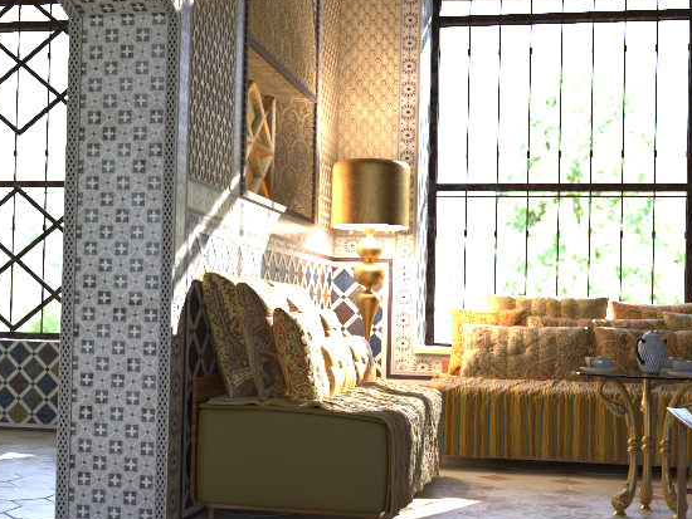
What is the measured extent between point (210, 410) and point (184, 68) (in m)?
2.12

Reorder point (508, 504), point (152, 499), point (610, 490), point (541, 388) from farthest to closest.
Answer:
point (541, 388)
point (610, 490)
point (508, 504)
point (152, 499)

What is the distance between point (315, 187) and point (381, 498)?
14.4ft

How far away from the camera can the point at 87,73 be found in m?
6.76

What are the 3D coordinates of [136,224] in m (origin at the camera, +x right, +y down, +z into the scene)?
(-1.25, -0.21, 6.65)

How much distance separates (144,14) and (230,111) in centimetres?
126

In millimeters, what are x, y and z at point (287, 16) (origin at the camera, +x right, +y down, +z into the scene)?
(-491, -2028, 9380)

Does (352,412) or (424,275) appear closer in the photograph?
(352,412)

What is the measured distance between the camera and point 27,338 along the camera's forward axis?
502 inches

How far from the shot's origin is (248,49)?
8.18 meters

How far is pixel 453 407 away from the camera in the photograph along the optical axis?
989 centimetres

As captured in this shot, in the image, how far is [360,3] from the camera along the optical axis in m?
11.6

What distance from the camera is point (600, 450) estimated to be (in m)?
9.60

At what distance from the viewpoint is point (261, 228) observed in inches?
341

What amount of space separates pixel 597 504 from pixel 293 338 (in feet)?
9.02

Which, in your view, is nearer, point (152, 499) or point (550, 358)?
point (152, 499)

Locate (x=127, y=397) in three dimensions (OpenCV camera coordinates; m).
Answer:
(-1.30, 0.83, 6.60)

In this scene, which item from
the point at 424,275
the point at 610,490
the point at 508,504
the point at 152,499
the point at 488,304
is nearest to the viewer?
the point at 152,499

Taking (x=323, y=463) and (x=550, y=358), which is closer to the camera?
(x=323, y=463)

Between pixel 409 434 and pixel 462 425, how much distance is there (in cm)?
276

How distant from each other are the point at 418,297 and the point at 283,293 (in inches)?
132

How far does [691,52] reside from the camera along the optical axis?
1191cm

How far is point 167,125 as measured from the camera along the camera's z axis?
6.62 meters
